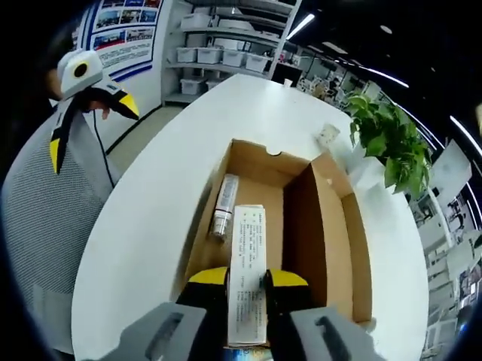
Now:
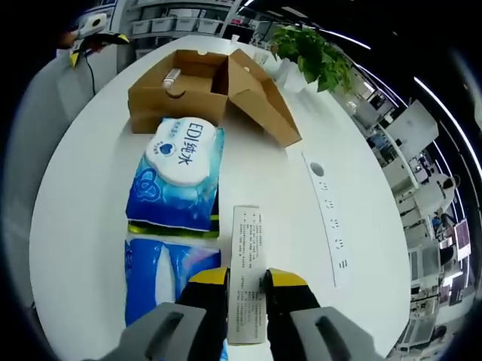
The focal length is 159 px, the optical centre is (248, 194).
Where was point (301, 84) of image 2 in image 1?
[376, 180]
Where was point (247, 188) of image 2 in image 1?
out of view
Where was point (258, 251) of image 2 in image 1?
moved
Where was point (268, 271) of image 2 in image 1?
on the gripper
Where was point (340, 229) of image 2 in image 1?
out of view
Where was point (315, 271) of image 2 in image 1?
out of view
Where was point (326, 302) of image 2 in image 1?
out of view
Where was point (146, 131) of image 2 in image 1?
hidden
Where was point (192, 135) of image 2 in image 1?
out of view
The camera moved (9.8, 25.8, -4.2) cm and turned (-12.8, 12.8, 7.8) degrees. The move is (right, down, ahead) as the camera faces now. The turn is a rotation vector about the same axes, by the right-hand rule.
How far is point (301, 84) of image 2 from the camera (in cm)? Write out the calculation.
Same point in image 1: (376, 180)
Lens distortion: too large to triangulate
Estimated depth ≈ 51.0 cm
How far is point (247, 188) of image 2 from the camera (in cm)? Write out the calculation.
Same point in image 1: out of view, so can't triangulate
Estimated depth ≈ 24.3 cm
